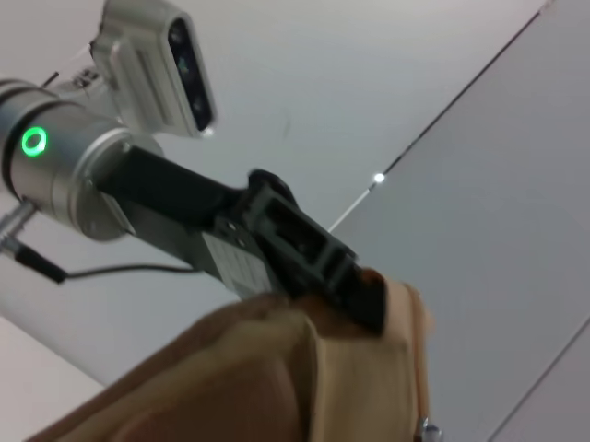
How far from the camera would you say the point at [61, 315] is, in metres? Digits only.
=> 0.739
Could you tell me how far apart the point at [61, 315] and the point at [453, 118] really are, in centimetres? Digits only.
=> 58.6
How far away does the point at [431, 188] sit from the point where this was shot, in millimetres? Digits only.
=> 705
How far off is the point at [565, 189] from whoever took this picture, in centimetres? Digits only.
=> 59.8
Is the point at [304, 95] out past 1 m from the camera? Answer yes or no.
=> no
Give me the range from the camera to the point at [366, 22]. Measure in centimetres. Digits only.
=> 78.1
